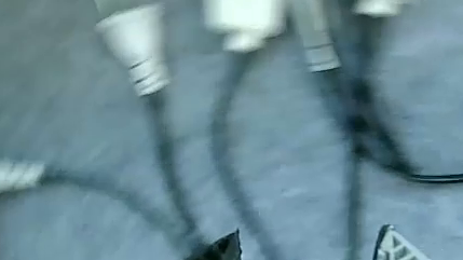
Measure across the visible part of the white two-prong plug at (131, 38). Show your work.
True size: about 2.9 cm
Endpoints: (111, 51), (161, 20)
Apparent size = sqrt((161 - 111)^2 + (51 - 20)^2) = 59 px
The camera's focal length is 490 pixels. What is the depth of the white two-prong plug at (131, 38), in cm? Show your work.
Distance from the camera = focal length * true size / apparent size = 490 * 2.9 / 59 = 24.1 cm
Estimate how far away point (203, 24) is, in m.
0.236
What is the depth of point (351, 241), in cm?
24.7
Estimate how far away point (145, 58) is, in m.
0.233
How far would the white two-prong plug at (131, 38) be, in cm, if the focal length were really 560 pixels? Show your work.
Distance from the camera = focal length * true size / apparent size = 560 * 2.9 / 59 = 27.5 cm
